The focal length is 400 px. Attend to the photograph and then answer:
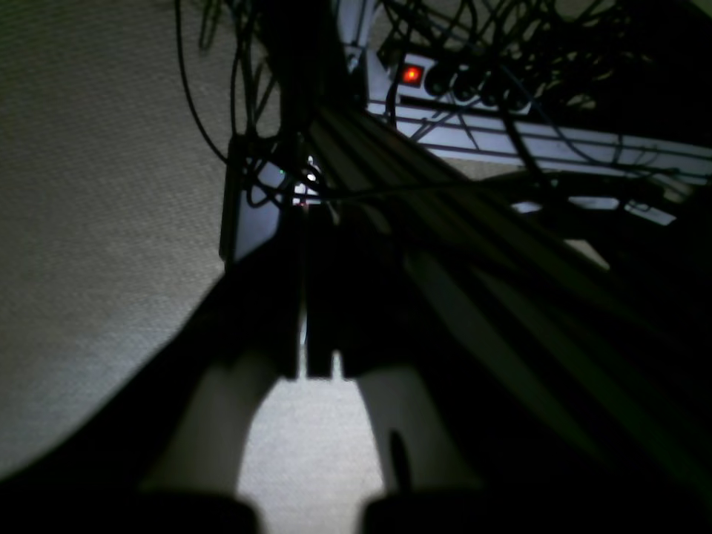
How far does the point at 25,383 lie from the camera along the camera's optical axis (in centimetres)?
68.2

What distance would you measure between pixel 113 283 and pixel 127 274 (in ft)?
0.10

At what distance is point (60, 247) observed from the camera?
1.927 feet

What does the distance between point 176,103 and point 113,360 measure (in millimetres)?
477

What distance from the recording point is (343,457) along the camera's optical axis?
3.121 ft

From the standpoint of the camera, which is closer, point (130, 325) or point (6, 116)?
point (6, 116)

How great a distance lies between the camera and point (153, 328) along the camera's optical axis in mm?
694

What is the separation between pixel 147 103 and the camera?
53.0 cm

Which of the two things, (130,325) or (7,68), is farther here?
(130,325)

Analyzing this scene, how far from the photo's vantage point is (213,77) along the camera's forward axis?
1.764 ft

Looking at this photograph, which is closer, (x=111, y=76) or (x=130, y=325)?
(x=111, y=76)

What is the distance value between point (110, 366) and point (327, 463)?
53.7cm

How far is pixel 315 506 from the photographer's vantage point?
1.02m

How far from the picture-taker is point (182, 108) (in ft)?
1.78

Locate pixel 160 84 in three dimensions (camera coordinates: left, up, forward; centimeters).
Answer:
(26.5, 24.7, 52.5)

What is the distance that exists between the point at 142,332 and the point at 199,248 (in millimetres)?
199

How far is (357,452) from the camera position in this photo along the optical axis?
37.53 inches

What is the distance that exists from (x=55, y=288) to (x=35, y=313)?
6.1cm

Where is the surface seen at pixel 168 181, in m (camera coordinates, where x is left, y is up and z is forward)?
(0.282, 0.129, 0.584)

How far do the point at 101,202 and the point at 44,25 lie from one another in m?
0.23

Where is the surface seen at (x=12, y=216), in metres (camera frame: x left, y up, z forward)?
(0.508, 0.075, 0.550)
